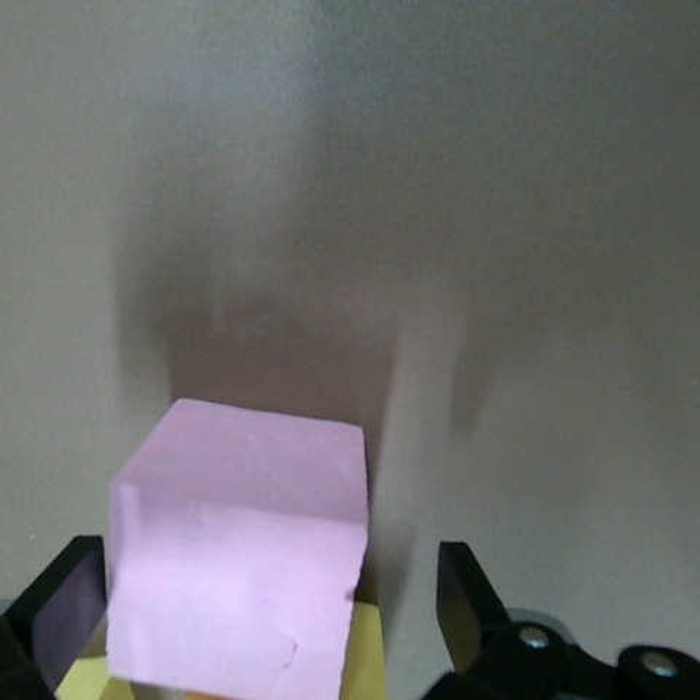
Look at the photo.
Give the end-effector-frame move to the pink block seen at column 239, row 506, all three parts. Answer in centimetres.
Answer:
0.6 cm left, 2.9 cm up and 2.7 cm back.
